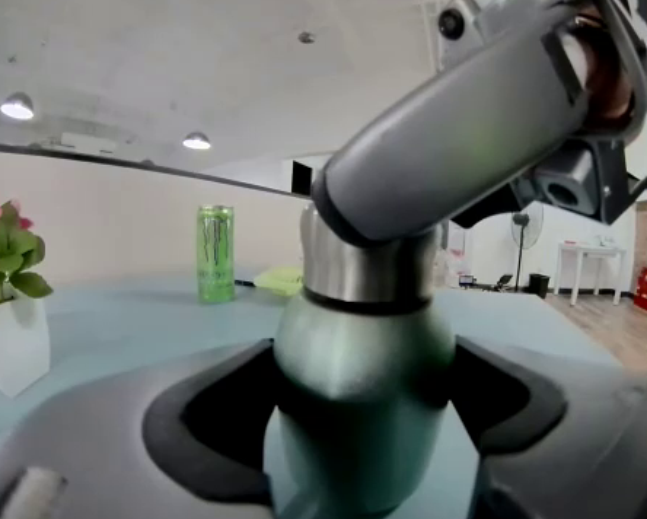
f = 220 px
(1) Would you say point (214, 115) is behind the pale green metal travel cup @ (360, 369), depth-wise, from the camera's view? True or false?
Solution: True
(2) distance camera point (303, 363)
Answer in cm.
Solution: 9.4 centimetres
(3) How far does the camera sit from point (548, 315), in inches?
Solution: 9.3 inches
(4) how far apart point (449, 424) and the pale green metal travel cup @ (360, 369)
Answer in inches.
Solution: 3.8 inches
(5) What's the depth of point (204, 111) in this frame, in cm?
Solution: 417.0 centimetres
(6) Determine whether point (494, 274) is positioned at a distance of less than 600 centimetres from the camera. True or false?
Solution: True
